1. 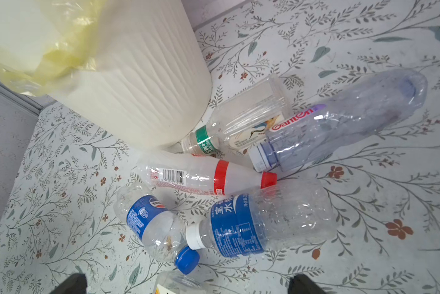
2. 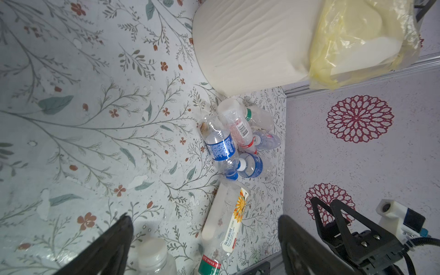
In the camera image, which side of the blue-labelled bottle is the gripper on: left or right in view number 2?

Left.

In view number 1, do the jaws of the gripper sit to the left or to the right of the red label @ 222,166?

Left.

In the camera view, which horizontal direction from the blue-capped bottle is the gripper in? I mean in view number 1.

Right.

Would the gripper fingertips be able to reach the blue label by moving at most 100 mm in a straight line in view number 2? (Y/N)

N.

